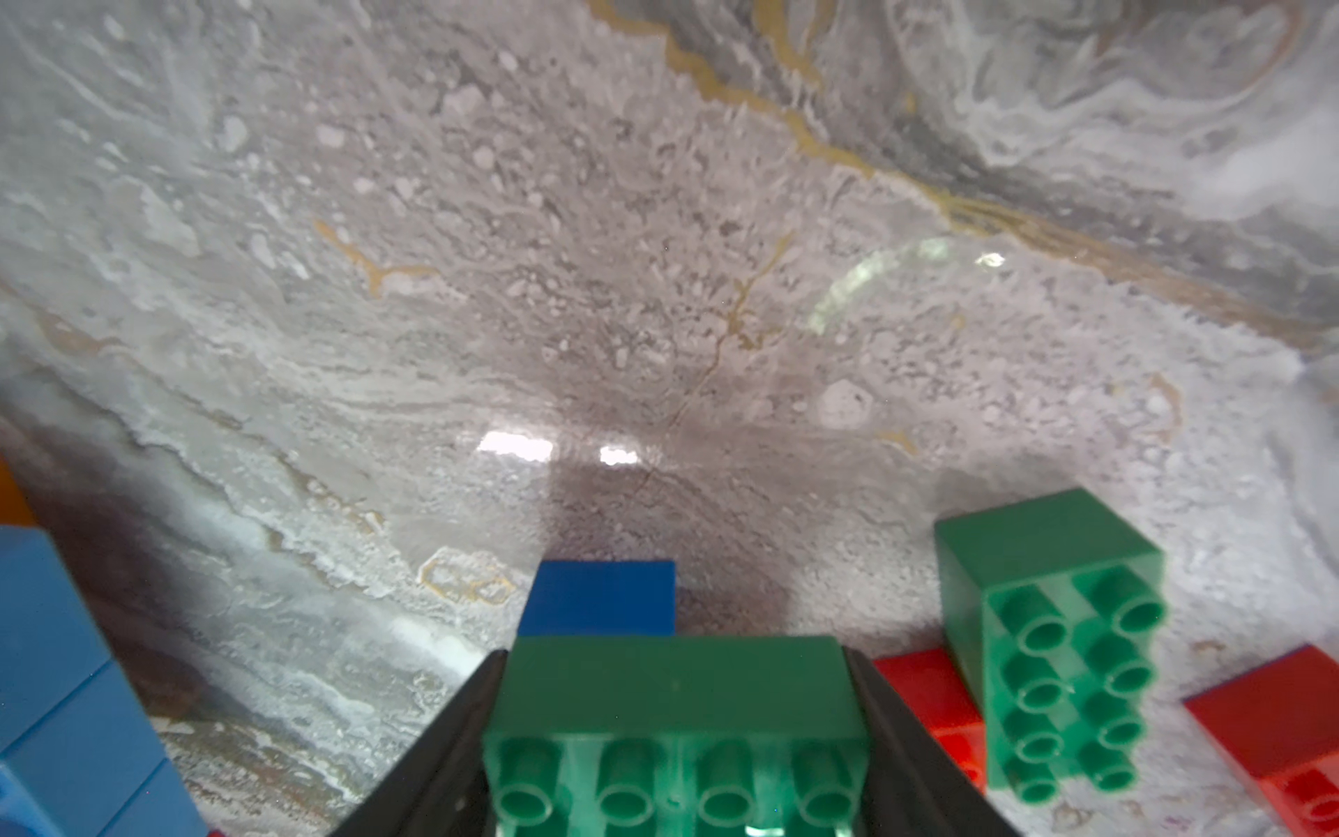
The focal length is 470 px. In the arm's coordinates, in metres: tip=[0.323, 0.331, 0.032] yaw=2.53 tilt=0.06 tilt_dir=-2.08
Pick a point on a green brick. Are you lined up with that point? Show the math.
Green brick: pixel (674, 696)
Where the gripper would land: (673, 678)
Error right in the picture ≈ 0.000 m
Error up in the picture ≈ 0.011 m (measured parallel to the ground, though from here the point appears below the landing spot)
Picture right, in the arm's axes = (cos(yaw), sin(yaw)) = (cos(2.53), sin(2.53)) = (-0.819, 0.574)
Picture up, in the arm's axes = (-sin(yaw), cos(yaw)) = (-0.574, -0.819)
Move = error right × picture right + error up × picture up = 0.000 × (-0.819, 0.574) + 0.011 × (-0.574, -0.819) = (-0.006, -0.009) m
Goal = tip + move = (0.323, 0.331) + (-0.006, -0.009) = (0.317, 0.322) m
Length of the move = √((-0.006)² + (-0.009)²) = 0.011 m
Lined up (within 0.02 m)? 0.011 < 0.02, so yes
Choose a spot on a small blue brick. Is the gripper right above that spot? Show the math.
Small blue brick: pixel (598, 597)
Where the gripper would land: (673, 678)
Error right in the picture ≈ -0.016 m
Error up in the picture ≈ 0.009 m
Picture right, in the arm's axes = (cos(yaw), sin(yaw)) = (cos(2.53), sin(2.53)) = (-0.819, 0.574)
Picture up, in the arm's axes = (-sin(yaw), cos(yaw)) = (-0.574, -0.819)
Move = error right × picture right + error up × picture up = -0.016 × (-0.819, 0.574) + 0.009 × (-0.574, -0.819) = (0.008, -0.017) m
Goal = tip + move = (0.323, 0.331) + (0.008, -0.017) = (0.331, 0.314) m
Length of the move = √(0.008² + (-0.017)²) = 0.019 m
Lined up (within 0.02 m)? 0.019 < 0.02, so yes
